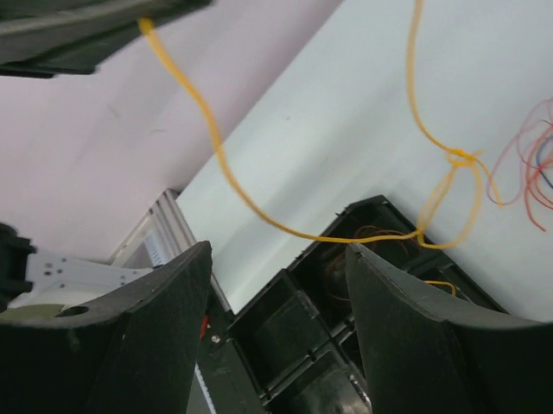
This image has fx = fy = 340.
- depth from camera for point (238, 44)
[mm]
= 685
- i need the depth for point (19, 223)
[mm]
= 708
- how much further is point (124, 84) than point (28, 19) from the cam
[mm]
= 535
